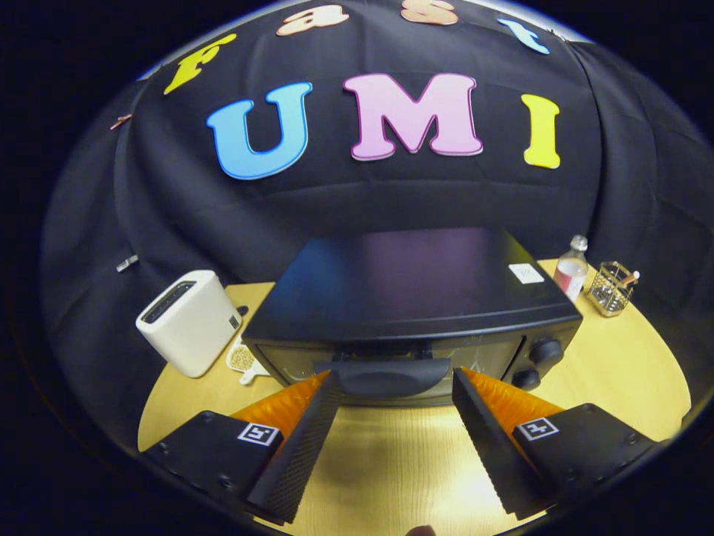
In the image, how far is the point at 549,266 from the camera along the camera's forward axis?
49.9 centimetres

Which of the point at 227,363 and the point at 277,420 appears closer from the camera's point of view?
the point at 277,420

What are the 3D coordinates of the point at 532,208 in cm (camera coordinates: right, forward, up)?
(57.7, 63.9, 23.9)

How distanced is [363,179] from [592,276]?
0.70 metres

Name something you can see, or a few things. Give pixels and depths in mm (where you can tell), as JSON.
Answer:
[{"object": "wooden bench", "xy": [615, 372]}, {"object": "white toaster", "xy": [189, 321], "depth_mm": 389}, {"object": "small white dish", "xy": [242, 359], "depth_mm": 415}, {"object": "wire holder", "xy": [612, 288]}, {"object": "clear bottle", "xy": [570, 269]}]

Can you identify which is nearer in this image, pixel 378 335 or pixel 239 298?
pixel 378 335

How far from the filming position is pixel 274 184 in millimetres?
665

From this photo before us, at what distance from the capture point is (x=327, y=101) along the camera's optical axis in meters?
0.52

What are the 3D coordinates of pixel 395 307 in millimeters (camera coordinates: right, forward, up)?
(33, 208, -40)

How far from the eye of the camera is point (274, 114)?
0.54 meters

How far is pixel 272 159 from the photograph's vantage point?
0.62 m

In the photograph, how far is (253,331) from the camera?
0.21m

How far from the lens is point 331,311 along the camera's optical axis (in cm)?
21.8

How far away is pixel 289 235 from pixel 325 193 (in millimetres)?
189

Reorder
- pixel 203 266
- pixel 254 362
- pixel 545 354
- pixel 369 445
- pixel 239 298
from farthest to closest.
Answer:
pixel 203 266 → pixel 239 298 → pixel 254 362 → pixel 369 445 → pixel 545 354

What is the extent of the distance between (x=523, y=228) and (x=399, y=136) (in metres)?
0.54

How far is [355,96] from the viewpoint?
0.51 m

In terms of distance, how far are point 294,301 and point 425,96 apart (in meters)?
0.68
